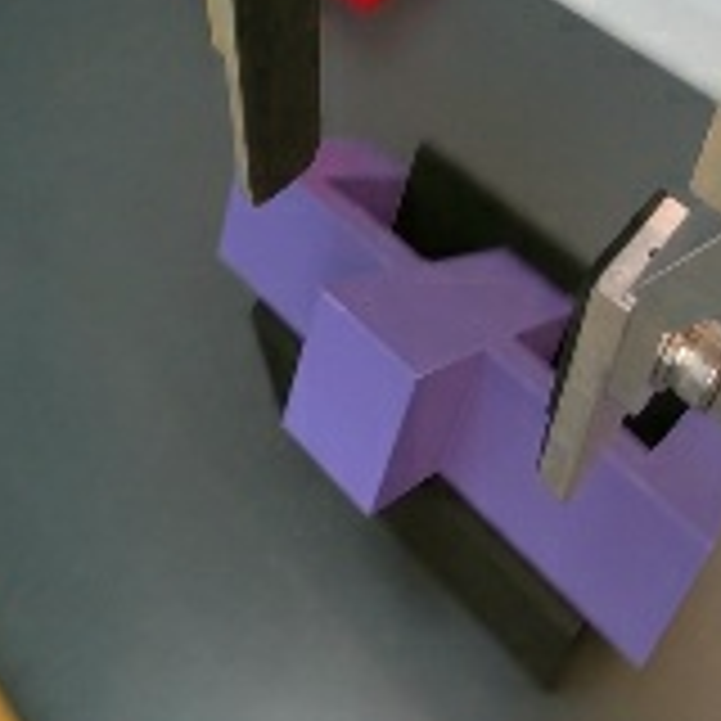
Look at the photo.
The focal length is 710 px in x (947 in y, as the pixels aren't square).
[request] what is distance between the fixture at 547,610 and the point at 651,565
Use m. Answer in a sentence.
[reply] distance from the fixture at 547,610 to the point at 651,565 is roughly 0.028 m
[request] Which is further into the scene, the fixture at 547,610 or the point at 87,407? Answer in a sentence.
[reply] Between the point at 87,407 and the fixture at 547,610, the one that lies farther from the camera is the point at 87,407.
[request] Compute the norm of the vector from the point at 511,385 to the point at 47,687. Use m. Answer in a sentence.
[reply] The vector from the point at 511,385 to the point at 47,687 has a length of 0.170 m.
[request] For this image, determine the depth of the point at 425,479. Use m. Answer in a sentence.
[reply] Looking through the camera, the point at 425,479 is about 0.194 m away.
